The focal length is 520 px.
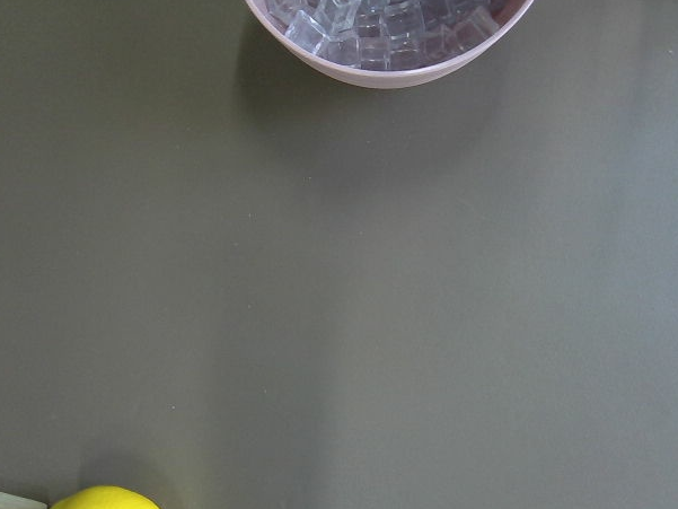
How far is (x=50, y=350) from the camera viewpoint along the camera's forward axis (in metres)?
0.406

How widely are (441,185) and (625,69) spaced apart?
16.3 centimetres

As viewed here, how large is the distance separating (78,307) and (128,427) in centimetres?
9.9

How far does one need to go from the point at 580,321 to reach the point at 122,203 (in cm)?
35.8

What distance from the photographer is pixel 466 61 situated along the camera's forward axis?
1.016ft

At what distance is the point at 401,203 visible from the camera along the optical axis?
1.291 feet

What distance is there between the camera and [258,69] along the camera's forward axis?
406 mm

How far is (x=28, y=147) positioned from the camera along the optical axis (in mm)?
416

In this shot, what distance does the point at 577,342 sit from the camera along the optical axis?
0.379 m

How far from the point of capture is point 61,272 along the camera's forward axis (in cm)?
40.9

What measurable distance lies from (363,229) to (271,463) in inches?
7.42

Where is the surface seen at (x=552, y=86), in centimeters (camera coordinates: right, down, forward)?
(16.1, -12.7, 39.0)

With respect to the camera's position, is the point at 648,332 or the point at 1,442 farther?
the point at 1,442

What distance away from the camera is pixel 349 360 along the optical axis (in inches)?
15.37

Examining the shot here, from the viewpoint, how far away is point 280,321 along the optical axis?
1.298 ft

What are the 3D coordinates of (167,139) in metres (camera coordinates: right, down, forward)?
(-0.133, -0.089, 0.408)

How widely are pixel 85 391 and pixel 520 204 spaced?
360 millimetres

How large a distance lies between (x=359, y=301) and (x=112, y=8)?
0.303 meters

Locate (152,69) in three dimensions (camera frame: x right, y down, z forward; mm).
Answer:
(-146, -145, 412)
